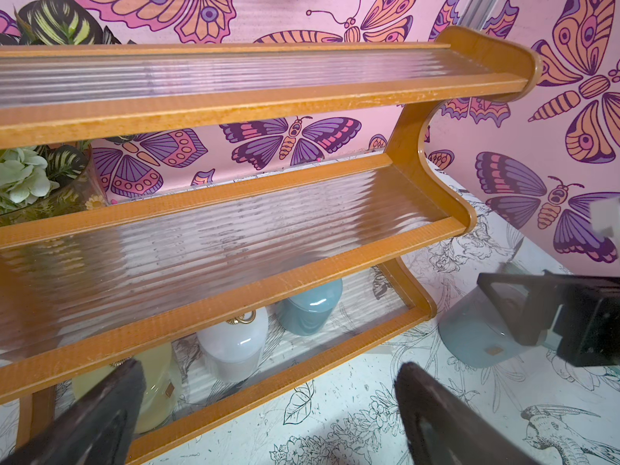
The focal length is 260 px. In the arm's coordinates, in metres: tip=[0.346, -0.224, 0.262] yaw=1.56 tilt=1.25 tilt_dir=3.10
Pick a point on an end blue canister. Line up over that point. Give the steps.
End blue canister: pixel (305, 310)
Where the gripper would land: (254, 431)
Offset right in the image ≈ 0.056 m
Offset up in the image ≈ 0.115 m
Image right, in the arm's axes = (cos(yaw), sin(yaw)) = (cos(1.56), sin(1.56)) = (0.011, 1.000)
Image up, in the arm's axes = (-sin(yaw), cos(yaw)) = (-1.000, 0.011)
Move = offset right × image right + offset up × image up = 0.056 × (0.011, 1.000) + 0.115 × (-1.000, 0.011) = (-0.114, 0.057) m
New position = tip + move = (0.346, -0.224) + (-0.114, 0.057) = (0.232, -0.167) m
Distance to move = √((-0.114)² + 0.057²) = 0.127 m
Already lined up (within 0.02 m)? 0.127 ≥ 0.02, so no
